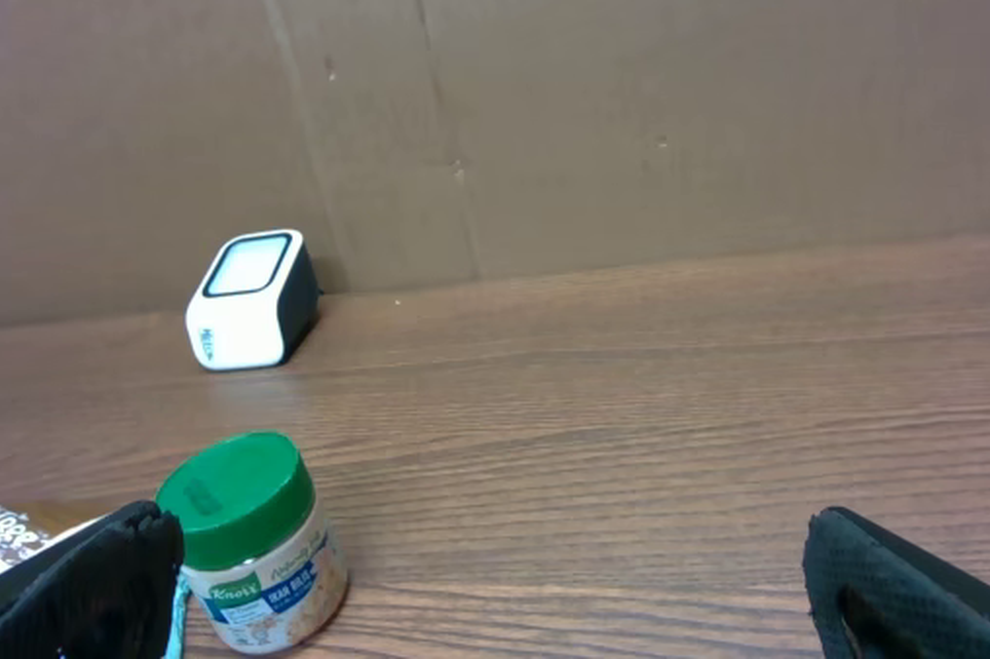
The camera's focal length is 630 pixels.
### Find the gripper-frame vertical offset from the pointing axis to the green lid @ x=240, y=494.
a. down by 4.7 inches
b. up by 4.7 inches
a.

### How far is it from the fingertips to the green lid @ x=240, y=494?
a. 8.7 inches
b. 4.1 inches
a.

